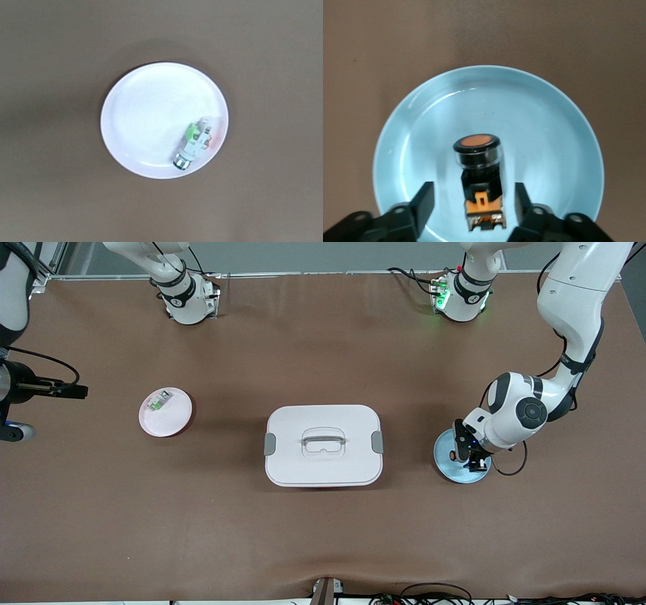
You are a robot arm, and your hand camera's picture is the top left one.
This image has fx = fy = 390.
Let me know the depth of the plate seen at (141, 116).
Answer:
~57.5 centimeters
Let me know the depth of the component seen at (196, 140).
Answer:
~56.8 centimeters
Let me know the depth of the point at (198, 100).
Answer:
~57.1 centimeters
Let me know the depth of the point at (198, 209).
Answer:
~65.7 centimeters
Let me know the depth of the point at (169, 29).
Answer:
~53.3 centimeters
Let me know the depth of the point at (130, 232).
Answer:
~66.8 centimeters
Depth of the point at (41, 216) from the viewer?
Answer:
~64.3 centimeters
